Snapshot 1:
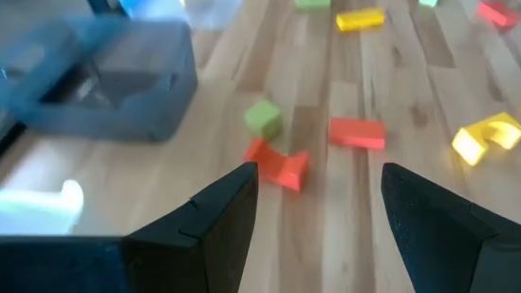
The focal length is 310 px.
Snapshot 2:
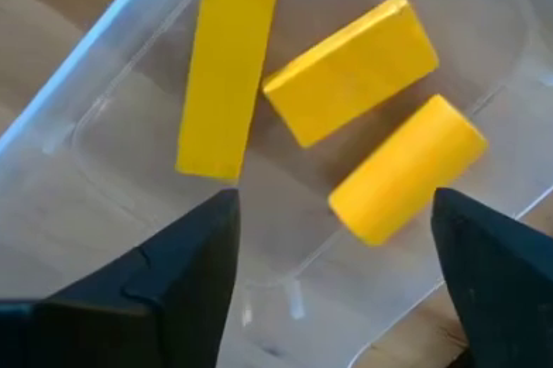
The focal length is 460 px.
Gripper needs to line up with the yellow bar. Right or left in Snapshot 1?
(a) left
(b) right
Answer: b
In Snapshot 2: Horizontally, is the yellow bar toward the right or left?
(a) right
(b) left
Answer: a
